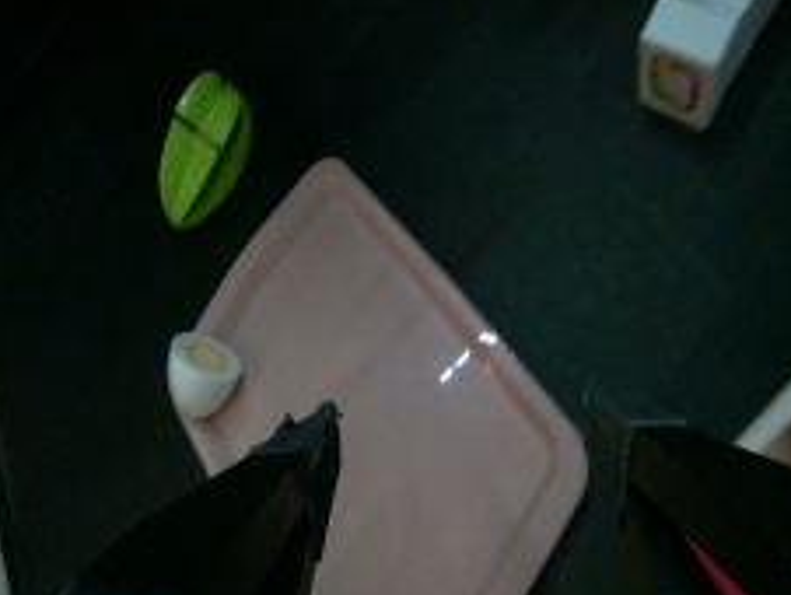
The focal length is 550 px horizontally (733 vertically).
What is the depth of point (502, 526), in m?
0.251
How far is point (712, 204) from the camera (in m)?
0.260
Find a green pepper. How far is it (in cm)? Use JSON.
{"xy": [204, 148], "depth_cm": 35.1}
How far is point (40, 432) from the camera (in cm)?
37.8
